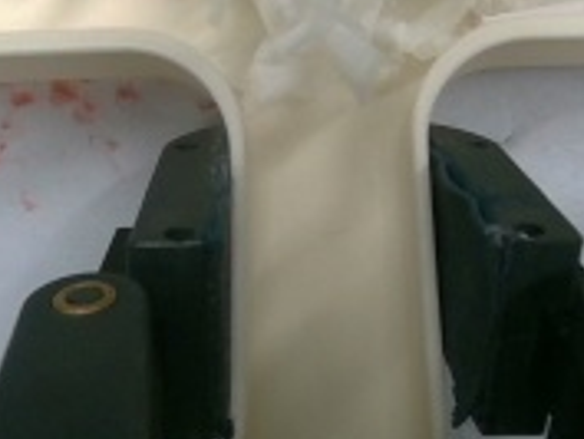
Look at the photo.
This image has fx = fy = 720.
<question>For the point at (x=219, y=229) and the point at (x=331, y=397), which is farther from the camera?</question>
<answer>point at (x=331, y=397)</answer>
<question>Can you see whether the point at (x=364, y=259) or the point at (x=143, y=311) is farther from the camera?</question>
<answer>point at (x=364, y=259)</answer>
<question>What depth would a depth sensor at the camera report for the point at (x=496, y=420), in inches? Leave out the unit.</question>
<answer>3.0</answer>
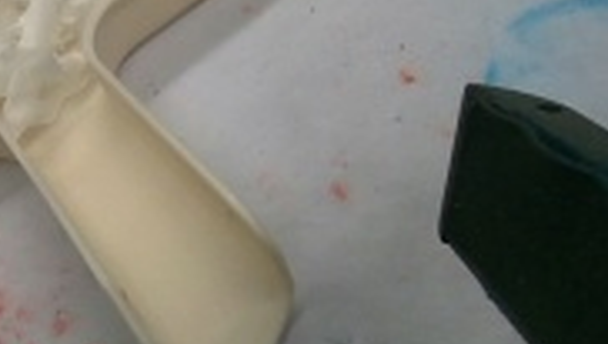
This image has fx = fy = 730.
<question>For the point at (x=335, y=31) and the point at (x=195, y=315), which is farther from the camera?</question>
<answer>point at (x=335, y=31)</answer>
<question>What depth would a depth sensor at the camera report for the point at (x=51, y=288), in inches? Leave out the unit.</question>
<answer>5.5</answer>
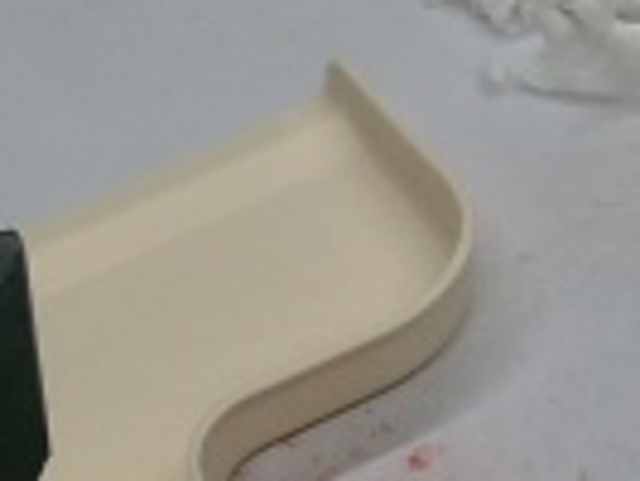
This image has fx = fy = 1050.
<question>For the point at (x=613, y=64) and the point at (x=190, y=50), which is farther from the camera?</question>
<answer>point at (x=190, y=50)</answer>
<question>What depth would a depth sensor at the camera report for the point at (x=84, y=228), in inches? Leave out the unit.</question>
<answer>10.6</answer>
